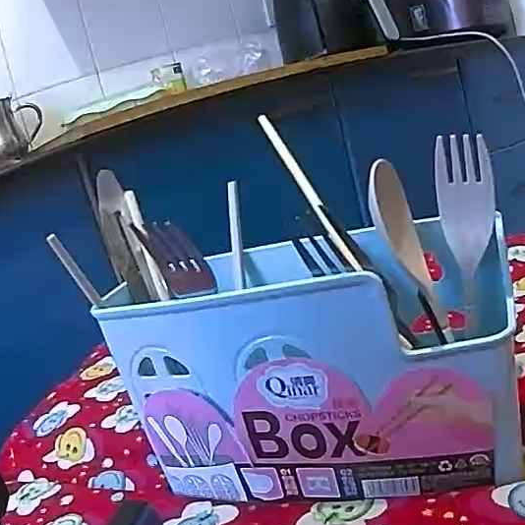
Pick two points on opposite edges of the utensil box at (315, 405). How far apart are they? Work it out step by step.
Physical size ≈ 12.0 cm
Endpoints: (297, 253), (327, 500)
Apparent size = √((327 − 297)² + (500 − 253)²) = 249 px
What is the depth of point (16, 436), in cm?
41.0
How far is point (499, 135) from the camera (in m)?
1.34
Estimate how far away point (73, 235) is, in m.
0.75
